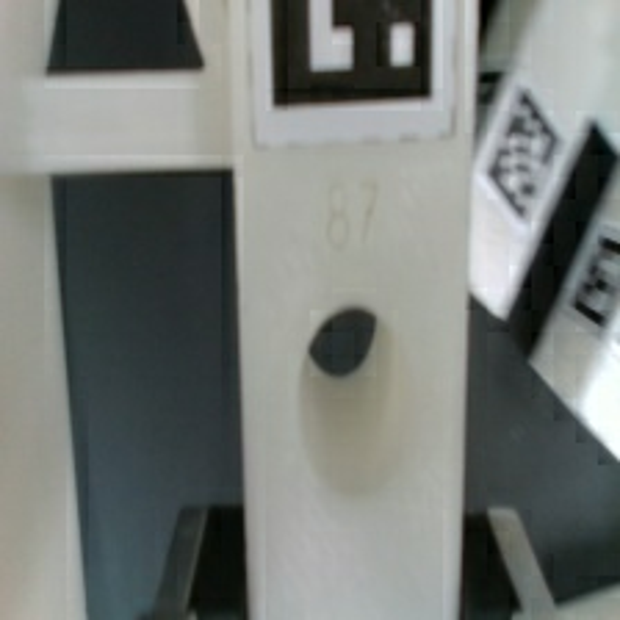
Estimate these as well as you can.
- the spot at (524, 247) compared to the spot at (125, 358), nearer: the spot at (524, 247)
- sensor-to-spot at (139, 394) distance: 18.5cm
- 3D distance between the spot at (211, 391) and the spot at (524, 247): 12.7cm
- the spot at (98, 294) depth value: 17.8cm
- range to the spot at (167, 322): 18.2cm
